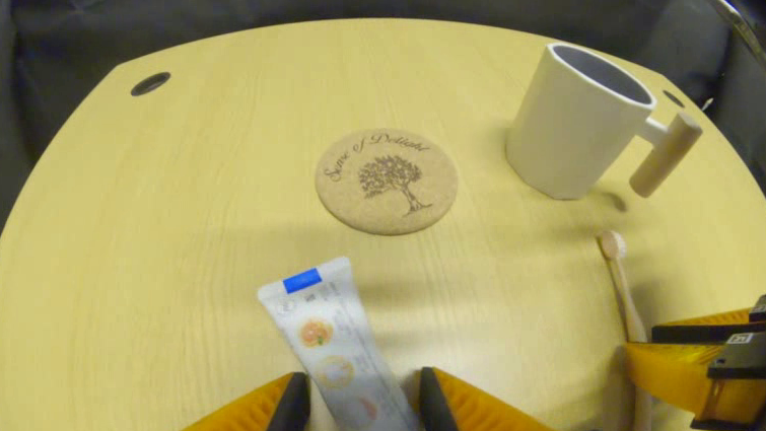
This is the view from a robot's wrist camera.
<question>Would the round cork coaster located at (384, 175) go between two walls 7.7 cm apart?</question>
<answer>Nope.</answer>
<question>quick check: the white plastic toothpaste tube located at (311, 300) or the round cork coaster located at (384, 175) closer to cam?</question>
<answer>Pretty sure it's the white plastic toothpaste tube.</answer>
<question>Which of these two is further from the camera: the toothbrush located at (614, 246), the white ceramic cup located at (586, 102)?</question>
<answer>The toothbrush is further away.</answer>
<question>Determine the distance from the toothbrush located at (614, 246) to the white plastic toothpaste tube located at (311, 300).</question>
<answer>approx 21.0 cm</answer>
